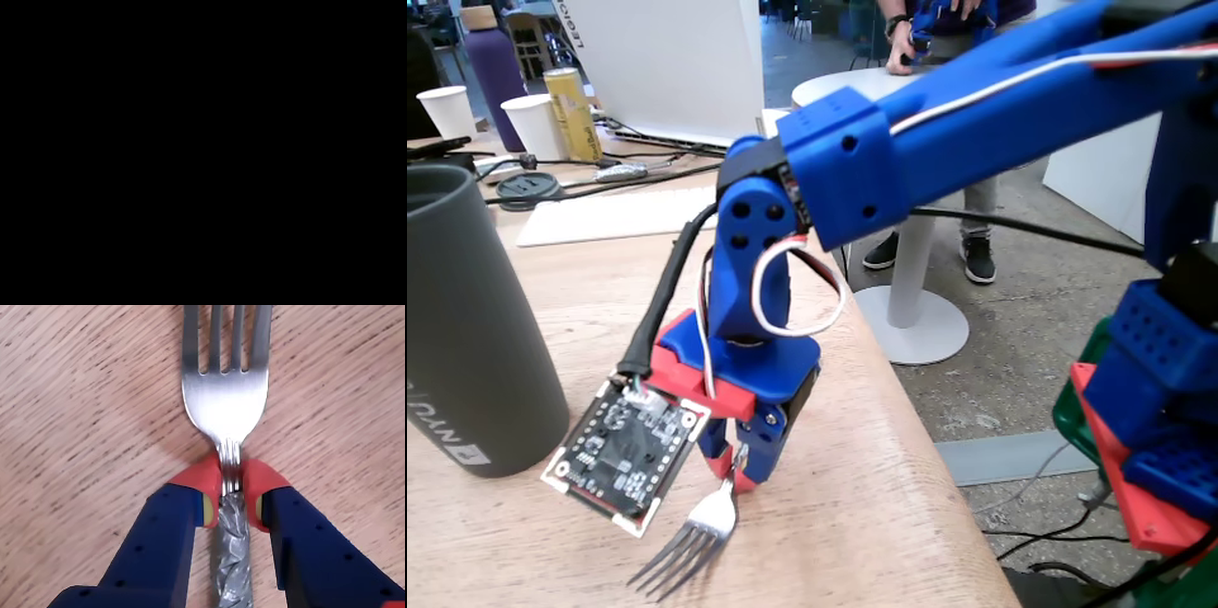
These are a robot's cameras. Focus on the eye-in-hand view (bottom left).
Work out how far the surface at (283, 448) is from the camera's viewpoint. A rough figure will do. 7 in
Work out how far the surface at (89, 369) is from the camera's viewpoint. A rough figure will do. 7 in
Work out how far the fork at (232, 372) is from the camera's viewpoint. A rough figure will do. 7 in
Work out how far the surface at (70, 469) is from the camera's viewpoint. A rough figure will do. 7 in
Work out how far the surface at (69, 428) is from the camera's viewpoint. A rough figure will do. 7 in
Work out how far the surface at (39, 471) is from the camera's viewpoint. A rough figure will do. 7 in
